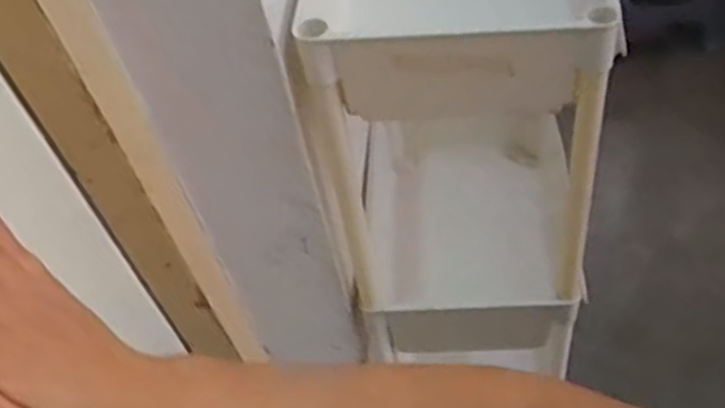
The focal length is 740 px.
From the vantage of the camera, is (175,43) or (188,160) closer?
(175,43)

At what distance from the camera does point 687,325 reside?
107.0cm

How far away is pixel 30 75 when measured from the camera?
1.352 ft

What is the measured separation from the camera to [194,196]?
1.775ft

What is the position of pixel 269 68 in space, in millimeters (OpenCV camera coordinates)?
(-53, -79, 459)

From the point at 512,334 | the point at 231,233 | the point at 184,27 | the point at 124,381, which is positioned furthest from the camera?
the point at 512,334

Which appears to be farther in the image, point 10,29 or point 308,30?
point 308,30

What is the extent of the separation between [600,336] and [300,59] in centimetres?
78.6

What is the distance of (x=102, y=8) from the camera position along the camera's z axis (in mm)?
430

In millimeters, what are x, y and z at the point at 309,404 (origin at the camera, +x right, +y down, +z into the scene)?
(-27, 103, 379)

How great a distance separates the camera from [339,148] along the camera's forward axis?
52.2 centimetres

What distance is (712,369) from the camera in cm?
106.7

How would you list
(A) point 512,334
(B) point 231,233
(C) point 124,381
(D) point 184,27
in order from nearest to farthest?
(C) point 124,381 < (D) point 184,27 < (B) point 231,233 < (A) point 512,334

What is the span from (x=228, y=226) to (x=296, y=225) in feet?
0.16

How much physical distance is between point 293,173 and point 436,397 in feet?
0.71

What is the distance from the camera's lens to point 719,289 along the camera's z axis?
109.4 centimetres

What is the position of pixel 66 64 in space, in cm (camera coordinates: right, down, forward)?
(-14.6, -6.9, 40.8)

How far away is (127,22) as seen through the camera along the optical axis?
0.44m

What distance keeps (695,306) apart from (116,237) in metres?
0.90

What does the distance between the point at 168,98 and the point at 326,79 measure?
0.314 feet

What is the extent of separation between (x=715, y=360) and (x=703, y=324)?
62mm

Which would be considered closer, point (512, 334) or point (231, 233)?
point (231, 233)

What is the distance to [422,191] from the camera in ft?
2.82
